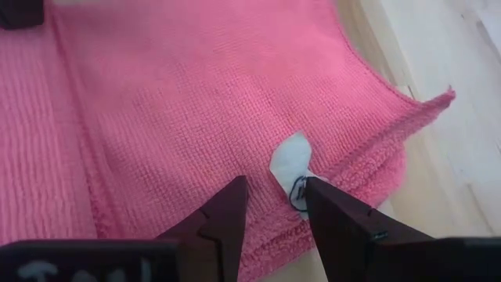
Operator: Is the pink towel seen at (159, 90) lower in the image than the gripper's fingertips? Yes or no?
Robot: No
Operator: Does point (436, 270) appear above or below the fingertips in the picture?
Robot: Below
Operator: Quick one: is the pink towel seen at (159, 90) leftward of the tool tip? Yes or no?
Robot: Yes
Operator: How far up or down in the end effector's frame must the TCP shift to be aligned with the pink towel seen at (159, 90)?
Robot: Up by 3.8 centimetres
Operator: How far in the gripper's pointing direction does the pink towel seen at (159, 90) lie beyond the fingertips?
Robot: 1.9 centimetres
